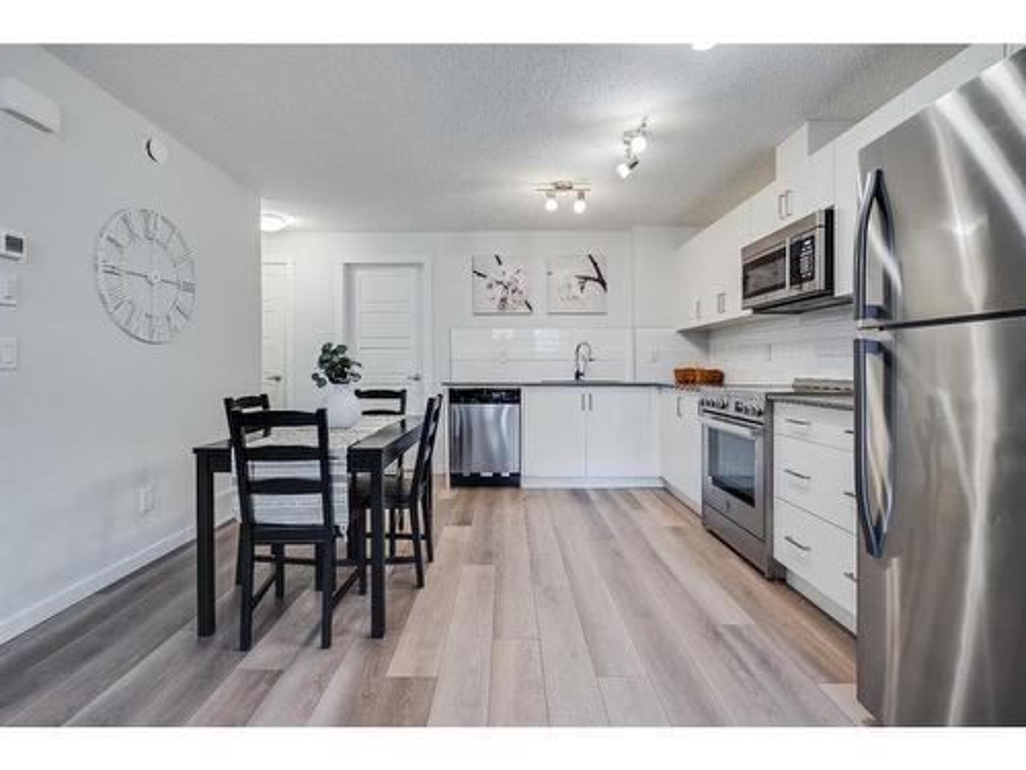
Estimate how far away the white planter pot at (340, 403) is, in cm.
279.1
